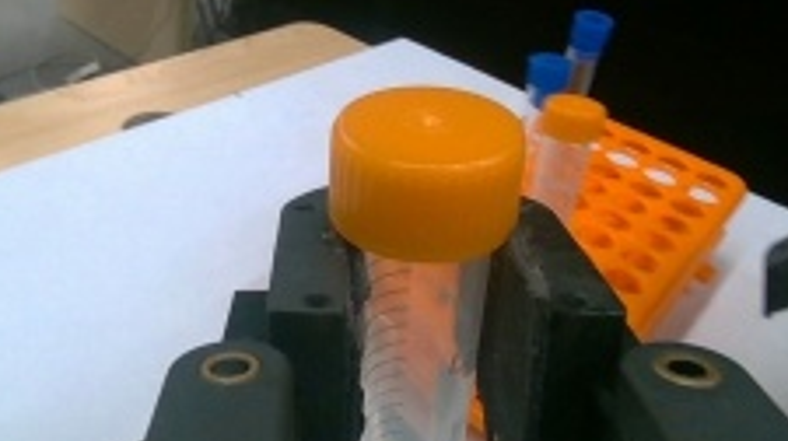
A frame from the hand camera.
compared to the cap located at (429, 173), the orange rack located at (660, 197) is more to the right in this shot.
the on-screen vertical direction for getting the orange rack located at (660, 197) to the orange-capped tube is up
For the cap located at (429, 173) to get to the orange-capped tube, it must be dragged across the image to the right.
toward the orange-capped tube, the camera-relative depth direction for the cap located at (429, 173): farther
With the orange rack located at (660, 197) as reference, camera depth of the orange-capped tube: closer.
